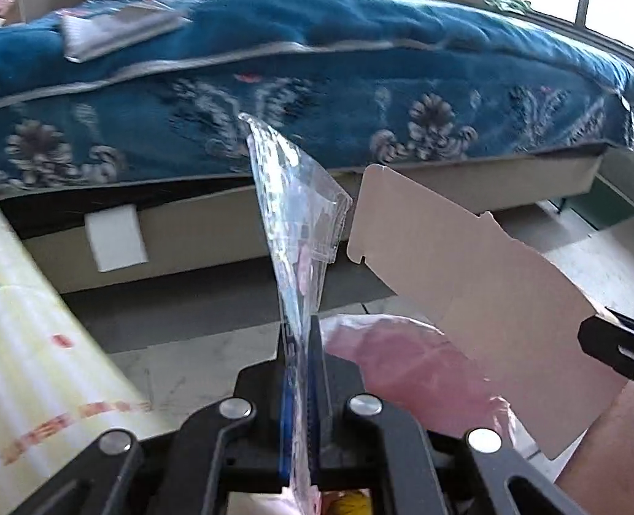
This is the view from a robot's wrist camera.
Input: Is the spot at x=517, y=135 in front of the spot at x=259, y=396, as seen from the camera? Yes or no?
Output: No
Input: Check: the spot at x=79, y=404 nearer than 25 centimeters to camera? Yes or no?
Output: Yes
Input: What's farther from the viewpoint: the spot at x=588, y=73 or the spot at x=610, y=219?
Output: spot at x=610, y=219
